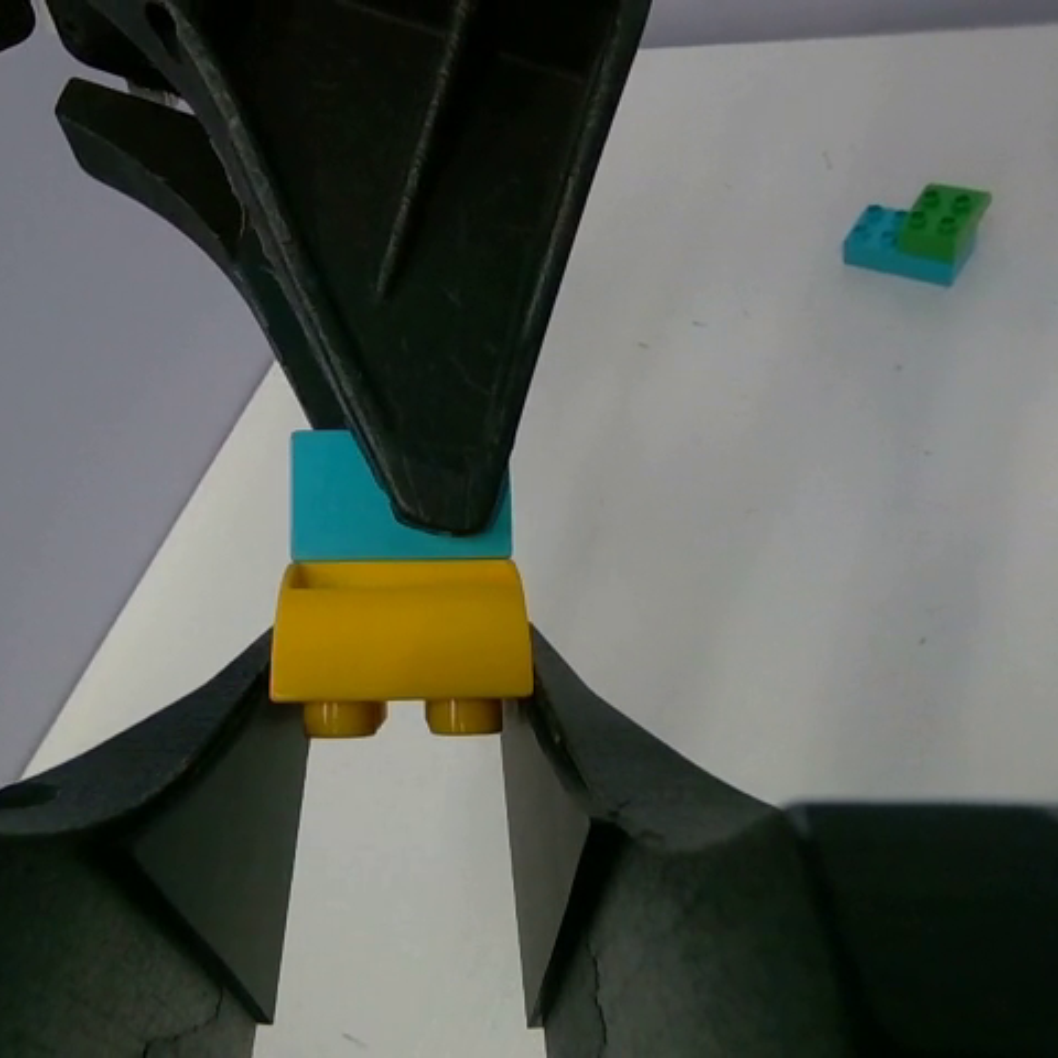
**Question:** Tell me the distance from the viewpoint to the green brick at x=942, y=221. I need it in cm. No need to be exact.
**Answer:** 47 cm

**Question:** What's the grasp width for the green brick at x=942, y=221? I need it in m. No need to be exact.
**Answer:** 0.04 m

